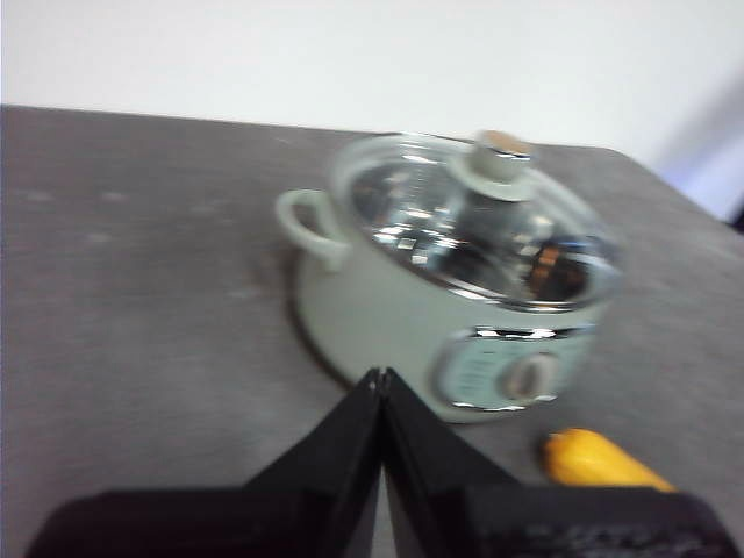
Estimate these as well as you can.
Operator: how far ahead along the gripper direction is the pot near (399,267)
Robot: 0.201 metres.
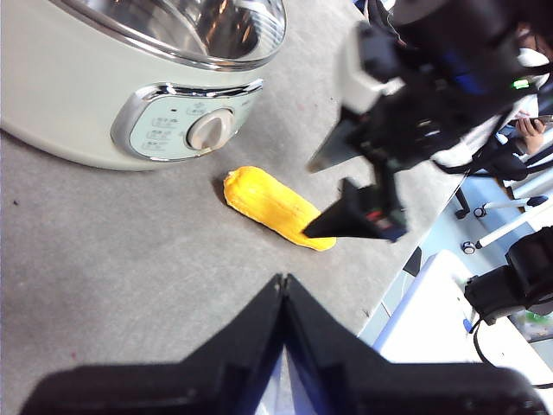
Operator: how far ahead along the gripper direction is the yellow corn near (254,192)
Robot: 0.237 metres.
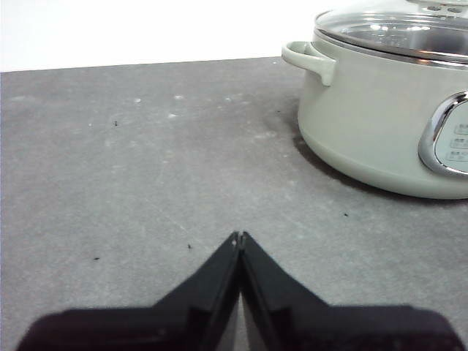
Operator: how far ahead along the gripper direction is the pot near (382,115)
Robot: 0.170 metres.
